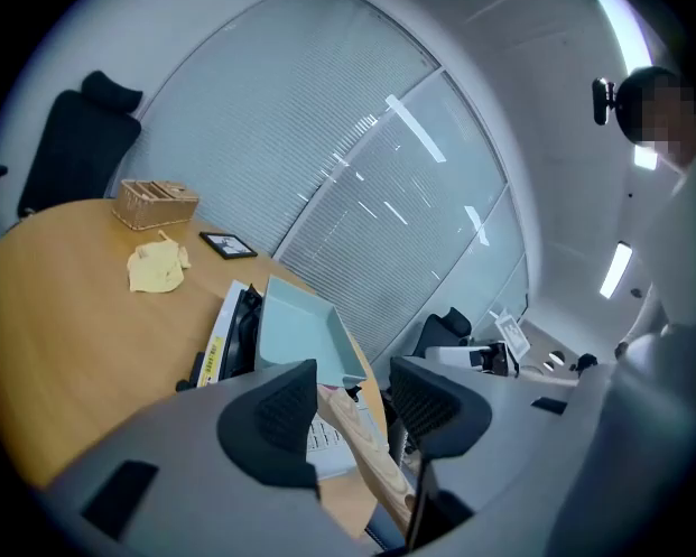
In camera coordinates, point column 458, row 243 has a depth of 44.0 in.
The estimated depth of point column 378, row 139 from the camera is 27.5 in.
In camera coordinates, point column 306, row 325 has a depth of 12.0 in.
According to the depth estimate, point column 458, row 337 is 49.7 in from the camera.
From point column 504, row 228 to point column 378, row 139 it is 58.0 in.
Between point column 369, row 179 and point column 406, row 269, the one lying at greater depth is point column 406, row 269.
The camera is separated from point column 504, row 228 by 48.6 in.
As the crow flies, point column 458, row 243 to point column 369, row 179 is 32.8 in.
